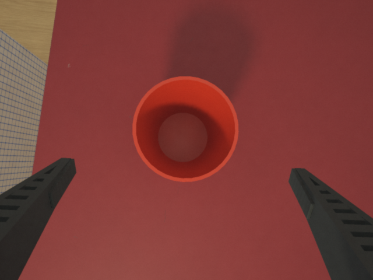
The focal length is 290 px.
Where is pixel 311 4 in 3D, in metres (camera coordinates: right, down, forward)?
(0.158, -0.170, 0.365)

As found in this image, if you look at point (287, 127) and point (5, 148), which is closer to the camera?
point (287, 127)

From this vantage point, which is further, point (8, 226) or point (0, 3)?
point (0, 3)

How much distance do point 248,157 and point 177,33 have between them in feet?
0.567

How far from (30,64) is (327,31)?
91.2cm

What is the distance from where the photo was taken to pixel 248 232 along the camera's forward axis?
341 millimetres

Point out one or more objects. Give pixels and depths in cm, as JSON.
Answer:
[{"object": "cup", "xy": [185, 129], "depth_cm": 34.3}]

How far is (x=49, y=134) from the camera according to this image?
0.340m

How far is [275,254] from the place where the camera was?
1.117 feet

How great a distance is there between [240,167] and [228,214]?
0.188 ft

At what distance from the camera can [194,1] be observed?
0.359m

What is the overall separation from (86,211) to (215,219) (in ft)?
0.496

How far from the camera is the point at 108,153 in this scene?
0.341 metres

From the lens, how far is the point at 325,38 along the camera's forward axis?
1.189 feet

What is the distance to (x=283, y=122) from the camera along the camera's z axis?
0.352 metres

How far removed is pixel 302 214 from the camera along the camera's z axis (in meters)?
0.345

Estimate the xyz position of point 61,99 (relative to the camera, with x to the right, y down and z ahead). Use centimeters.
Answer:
(-14.8, -4.8, 34.4)
